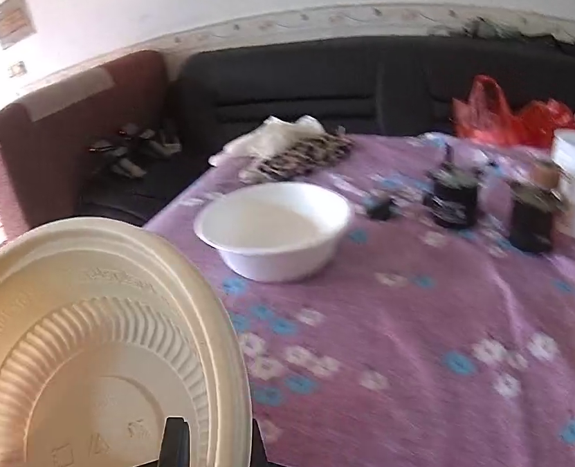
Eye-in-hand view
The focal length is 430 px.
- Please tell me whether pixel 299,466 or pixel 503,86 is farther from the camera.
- pixel 503,86
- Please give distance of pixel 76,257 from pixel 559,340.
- about 35.0 centimeters
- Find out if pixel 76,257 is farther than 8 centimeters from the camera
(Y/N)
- Y
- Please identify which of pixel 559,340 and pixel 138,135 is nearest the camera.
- pixel 559,340
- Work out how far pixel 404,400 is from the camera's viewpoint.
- about 27.3 centimeters
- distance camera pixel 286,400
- about 28.5 centimeters
